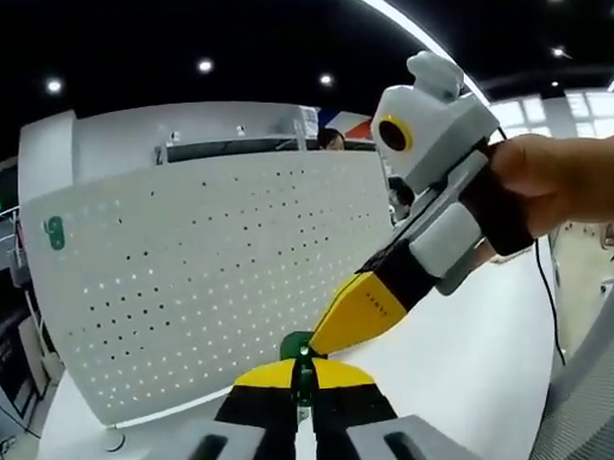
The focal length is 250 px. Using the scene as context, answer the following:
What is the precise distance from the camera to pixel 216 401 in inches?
12.46

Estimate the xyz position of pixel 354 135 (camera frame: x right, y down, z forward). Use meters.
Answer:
(0.852, -1.687, 4.212)

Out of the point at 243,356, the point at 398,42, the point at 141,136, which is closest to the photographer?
the point at 243,356

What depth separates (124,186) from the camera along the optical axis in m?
0.270

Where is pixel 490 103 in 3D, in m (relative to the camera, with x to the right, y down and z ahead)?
(4.059, -2.847, 3.925)

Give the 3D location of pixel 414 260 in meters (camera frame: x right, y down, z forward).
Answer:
(0.048, 0.013, 0.104)

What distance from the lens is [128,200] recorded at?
10.75 inches

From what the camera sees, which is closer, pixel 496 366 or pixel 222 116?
pixel 496 366

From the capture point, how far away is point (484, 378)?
244 millimetres

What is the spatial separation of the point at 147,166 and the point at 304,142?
1763 mm

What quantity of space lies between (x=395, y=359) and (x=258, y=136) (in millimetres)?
2479

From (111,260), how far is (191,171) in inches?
6.67

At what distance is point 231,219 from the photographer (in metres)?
0.365

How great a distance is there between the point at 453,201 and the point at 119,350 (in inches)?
15.87

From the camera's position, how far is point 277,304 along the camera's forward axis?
40.6 cm

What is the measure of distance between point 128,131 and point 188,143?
3.170 feet

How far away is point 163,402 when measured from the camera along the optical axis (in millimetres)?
276

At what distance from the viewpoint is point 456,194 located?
0.103m

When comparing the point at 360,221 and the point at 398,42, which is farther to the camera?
the point at 398,42

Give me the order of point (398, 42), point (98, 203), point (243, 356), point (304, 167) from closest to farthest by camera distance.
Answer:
point (98, 203) → point (243, 356) → point (304, 167) → point (398, 42)

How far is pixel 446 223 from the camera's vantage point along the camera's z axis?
0.318 ft

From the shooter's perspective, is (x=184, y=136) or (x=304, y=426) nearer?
(x=304, y=426)

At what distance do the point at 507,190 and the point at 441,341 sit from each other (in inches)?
14.22
